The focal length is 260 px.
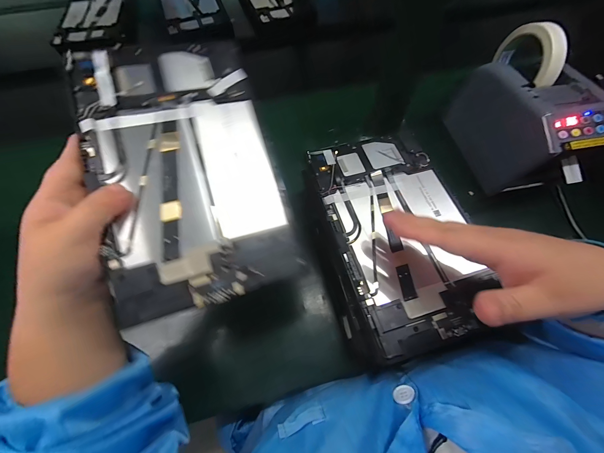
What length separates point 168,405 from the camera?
0.245 metres

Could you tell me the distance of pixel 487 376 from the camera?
22.1 centimetres

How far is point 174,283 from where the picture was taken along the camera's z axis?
20.4 centimetres

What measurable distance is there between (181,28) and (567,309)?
2.675 feet

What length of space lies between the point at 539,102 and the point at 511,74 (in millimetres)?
59

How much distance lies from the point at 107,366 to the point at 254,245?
0.157 metres

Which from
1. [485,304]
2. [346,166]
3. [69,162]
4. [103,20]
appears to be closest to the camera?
[485,304]

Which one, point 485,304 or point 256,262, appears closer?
point 485,304

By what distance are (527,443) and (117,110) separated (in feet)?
1.253

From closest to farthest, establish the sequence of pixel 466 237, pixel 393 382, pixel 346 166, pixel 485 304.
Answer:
pixel 485 304
pixel 466 237
pixel 393 382
pixel 346 166

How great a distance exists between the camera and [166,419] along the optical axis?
242 millimetres

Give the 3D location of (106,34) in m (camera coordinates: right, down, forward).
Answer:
(-0.458, -0.448, 0.615)

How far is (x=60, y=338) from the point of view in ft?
0.653

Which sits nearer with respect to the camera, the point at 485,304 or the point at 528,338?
the point at 485,304

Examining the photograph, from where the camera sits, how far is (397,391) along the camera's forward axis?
9.47 inches

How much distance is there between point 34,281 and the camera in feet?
0.602

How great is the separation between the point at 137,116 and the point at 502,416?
1.197 feet

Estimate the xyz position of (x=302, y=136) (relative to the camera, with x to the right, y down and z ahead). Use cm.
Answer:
(0.0, -16.3, 47.3)

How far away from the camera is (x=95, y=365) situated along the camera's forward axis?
213 mm

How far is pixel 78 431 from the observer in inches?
7.02

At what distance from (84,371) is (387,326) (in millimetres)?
250

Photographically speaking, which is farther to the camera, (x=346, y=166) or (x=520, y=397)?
(x=346, y=166)

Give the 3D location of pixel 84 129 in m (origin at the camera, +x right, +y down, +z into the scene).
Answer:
(-0.178, -0.079, 0.215)
